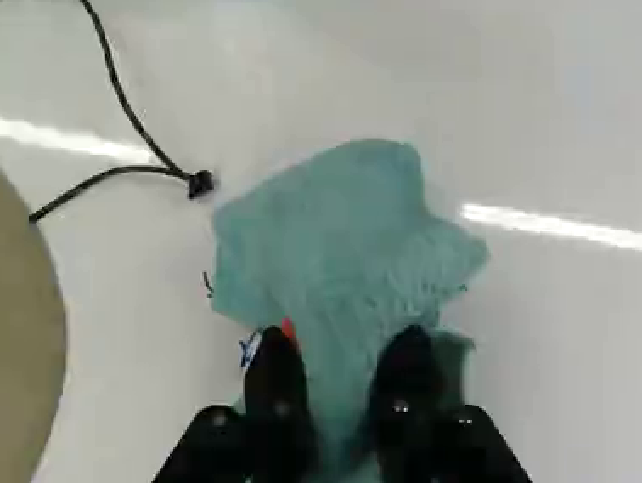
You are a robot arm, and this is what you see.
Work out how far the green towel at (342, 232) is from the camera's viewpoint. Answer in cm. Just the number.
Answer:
14.4
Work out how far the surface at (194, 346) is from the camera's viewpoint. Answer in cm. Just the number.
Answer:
22.0
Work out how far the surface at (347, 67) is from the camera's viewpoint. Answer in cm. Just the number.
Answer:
27.0
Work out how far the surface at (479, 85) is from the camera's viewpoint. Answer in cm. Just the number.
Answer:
27.0
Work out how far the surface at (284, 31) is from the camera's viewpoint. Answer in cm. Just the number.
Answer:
27.5
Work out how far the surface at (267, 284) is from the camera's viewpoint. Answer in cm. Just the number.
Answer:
15.0
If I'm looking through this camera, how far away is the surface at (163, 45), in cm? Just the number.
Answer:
26.8
